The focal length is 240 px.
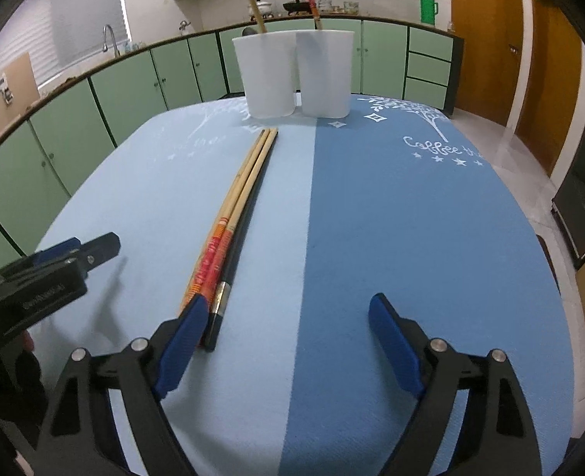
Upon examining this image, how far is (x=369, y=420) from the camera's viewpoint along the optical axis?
84 millimetres

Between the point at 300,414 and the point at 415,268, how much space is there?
10.8 cm

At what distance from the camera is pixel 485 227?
15.0 cm

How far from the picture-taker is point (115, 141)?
107.9 cm

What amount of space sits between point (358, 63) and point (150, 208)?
2.030m

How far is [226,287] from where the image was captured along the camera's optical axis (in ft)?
0.439

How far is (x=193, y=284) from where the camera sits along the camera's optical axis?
0.129 meters

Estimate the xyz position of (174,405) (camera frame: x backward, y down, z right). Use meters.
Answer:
(-0.091, 0.090, -0.062)

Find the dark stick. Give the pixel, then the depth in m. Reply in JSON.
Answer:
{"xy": [226, 292], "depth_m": 0.133}

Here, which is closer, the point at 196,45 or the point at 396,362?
the point at 396,362

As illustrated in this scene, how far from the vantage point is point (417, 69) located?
1341mm

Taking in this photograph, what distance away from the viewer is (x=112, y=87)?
887mm

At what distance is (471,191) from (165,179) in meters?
0.316

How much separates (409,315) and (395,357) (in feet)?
0.150

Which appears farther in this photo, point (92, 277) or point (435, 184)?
point (435, 184)

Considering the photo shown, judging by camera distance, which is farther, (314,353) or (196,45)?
(196,45)

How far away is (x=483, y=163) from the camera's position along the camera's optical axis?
0.693ft

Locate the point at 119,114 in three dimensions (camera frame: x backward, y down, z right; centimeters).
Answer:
(-102.6, -76.4, -107.6)

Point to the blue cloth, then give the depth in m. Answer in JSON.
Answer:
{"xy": [403, 234], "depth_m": 0.154}
